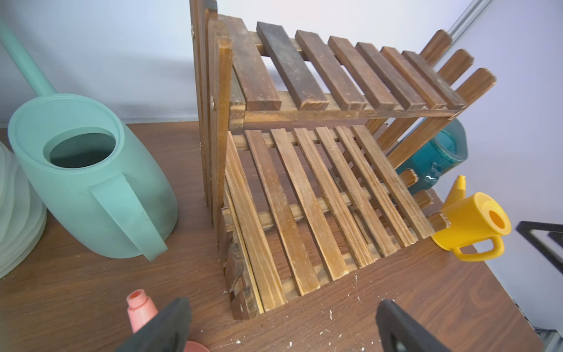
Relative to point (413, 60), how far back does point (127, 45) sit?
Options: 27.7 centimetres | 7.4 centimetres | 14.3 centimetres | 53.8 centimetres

7.4 centimetres

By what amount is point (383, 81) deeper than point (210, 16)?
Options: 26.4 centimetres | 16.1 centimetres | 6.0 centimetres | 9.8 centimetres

9.8 centimetres

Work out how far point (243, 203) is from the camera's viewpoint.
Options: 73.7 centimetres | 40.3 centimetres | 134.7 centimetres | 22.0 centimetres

22.0 centimetres

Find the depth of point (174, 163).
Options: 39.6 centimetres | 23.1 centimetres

39.6 centimetres

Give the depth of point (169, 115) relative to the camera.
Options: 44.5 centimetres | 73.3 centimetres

44.5 centimetres

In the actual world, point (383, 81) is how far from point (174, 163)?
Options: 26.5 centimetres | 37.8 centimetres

37.8 centimetres

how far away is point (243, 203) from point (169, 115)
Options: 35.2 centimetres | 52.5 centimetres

35.2 centimetres

